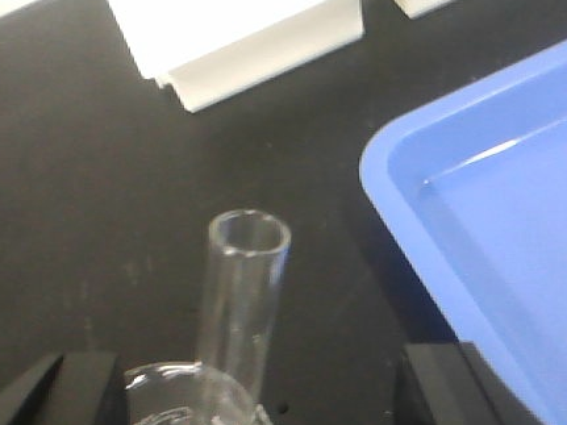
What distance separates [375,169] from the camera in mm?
317

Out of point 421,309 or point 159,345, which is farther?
point 159,345

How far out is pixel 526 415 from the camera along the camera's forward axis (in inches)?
3.57

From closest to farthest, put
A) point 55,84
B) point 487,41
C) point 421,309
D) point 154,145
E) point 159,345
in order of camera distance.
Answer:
point 421,309
point 159,345
point 487,41
point 154,145
point 55,84

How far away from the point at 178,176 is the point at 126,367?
13.1 cm

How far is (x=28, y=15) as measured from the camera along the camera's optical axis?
615 millimetres

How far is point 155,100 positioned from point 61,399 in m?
0.388

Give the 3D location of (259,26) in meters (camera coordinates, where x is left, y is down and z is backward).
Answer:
(0.014, -0.107, -0.376)

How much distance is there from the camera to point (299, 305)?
0.314 metres

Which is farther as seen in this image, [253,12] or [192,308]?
[253,12]

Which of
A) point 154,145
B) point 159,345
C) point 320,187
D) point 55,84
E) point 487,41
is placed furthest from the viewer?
point 55,84

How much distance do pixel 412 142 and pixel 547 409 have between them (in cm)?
14.3

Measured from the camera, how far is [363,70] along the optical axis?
0.416 meters

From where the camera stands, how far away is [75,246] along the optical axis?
390 millimetres

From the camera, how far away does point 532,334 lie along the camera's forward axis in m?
0.274

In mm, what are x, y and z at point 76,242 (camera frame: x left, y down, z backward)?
(127, 19, -392)

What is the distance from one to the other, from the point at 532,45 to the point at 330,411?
24.7cm

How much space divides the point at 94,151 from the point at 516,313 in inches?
11.75

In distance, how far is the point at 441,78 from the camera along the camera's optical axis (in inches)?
15.41

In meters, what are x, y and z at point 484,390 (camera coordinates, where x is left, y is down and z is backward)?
(-0.030, 0.027, -0.097)

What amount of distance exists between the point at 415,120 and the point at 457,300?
105 millimetres

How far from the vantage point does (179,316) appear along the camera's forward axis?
0.332 meters

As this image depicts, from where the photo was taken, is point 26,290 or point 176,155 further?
point 176,155
